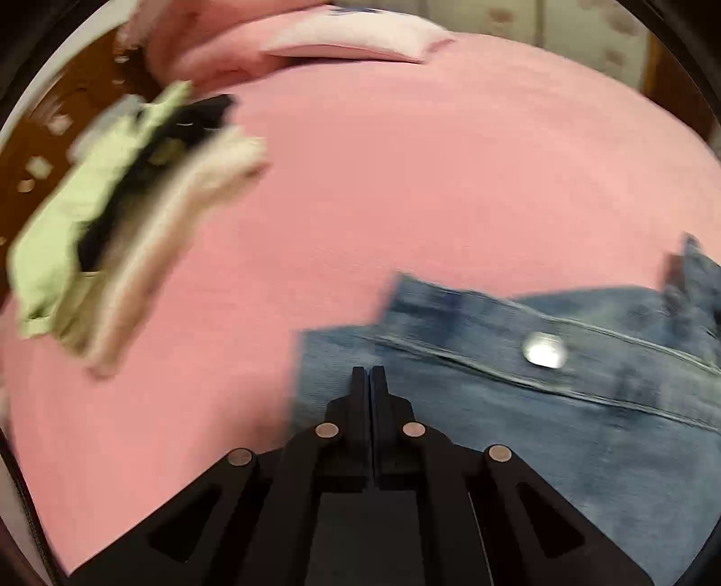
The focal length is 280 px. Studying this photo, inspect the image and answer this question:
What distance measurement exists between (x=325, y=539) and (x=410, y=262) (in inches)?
5.80

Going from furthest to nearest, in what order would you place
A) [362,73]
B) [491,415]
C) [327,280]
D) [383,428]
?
[362,73]
[327,280]
[491,415]
[383,428]

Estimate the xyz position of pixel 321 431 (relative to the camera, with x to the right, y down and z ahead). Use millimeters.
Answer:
(-10, 36, 75)

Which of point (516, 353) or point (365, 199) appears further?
point (365, 199)

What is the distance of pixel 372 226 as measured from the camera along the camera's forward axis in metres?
0.160

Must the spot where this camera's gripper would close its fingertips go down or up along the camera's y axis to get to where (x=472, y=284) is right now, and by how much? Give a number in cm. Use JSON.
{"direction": "up", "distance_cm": 4.6}

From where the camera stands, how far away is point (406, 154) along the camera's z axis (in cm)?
19.3

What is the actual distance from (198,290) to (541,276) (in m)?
0.203

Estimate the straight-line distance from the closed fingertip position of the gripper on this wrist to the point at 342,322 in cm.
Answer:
2.8

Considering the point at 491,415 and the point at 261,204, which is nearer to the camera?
the point at 491,415

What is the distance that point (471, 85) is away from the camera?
10.71 inches

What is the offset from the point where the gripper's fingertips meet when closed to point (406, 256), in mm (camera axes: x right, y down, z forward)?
(26, -61, 16)

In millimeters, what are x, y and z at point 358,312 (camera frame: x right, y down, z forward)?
(0, 3, 138)

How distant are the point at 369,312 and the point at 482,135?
20.0 centimetres

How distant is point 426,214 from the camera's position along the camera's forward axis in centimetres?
15.8

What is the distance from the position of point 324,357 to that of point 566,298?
0.432ft

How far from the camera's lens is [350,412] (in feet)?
0.285

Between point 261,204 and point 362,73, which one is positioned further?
point 362,73

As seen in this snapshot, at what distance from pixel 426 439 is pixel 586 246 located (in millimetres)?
159

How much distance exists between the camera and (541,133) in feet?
0.646

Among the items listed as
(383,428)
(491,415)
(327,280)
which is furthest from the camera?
(327,280)

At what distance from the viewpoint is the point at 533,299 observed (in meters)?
0.123

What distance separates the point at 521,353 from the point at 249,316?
14.1 cm

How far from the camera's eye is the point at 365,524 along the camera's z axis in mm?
97

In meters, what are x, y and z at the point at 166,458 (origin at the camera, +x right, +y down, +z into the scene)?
(-0.103, 0.082, 0.107)

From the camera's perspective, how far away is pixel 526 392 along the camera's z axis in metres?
0.109

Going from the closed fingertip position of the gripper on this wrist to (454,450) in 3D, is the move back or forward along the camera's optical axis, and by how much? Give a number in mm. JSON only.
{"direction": "back", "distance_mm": 67}
